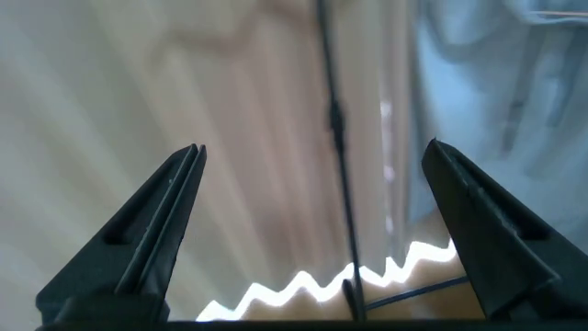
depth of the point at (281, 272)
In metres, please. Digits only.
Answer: 1.051
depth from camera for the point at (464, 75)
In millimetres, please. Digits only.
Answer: 580
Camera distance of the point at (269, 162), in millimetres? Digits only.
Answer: 781
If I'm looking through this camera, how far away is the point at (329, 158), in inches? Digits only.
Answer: 31.7
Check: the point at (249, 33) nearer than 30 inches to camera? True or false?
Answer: true
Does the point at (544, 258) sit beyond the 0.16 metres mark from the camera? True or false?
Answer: false
